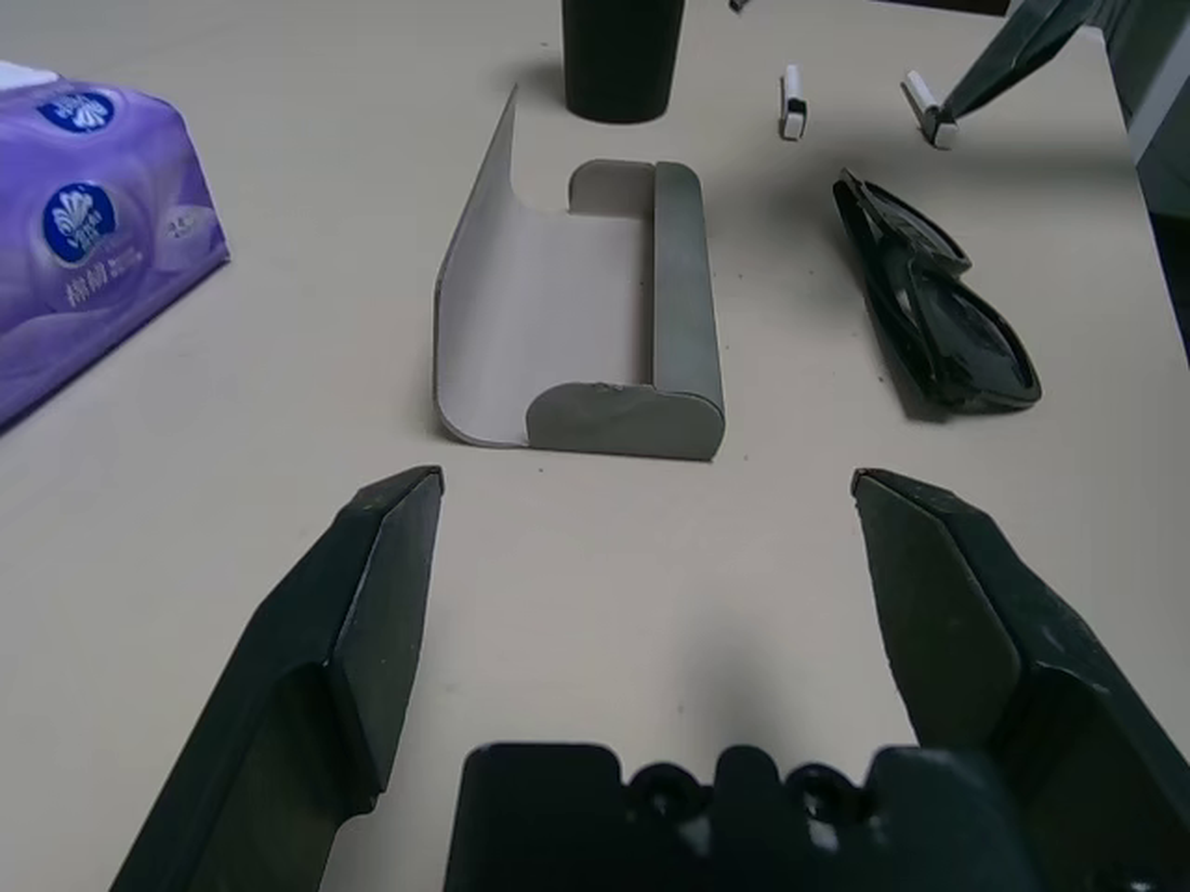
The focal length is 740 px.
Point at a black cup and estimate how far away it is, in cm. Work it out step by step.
Pixel: (618, 41)
Edges: (566, 61), (675, 61)
Span in pixels = 675 − 566 = 109 px
Actual span ≈ 5.9 cm
Distance = focal length × actual span ÷ span in pixels = 740 × 5.9 ÷ 109 = 40.1 cm
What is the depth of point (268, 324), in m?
0.257
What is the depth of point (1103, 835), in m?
0.068
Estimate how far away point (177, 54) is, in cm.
45.6
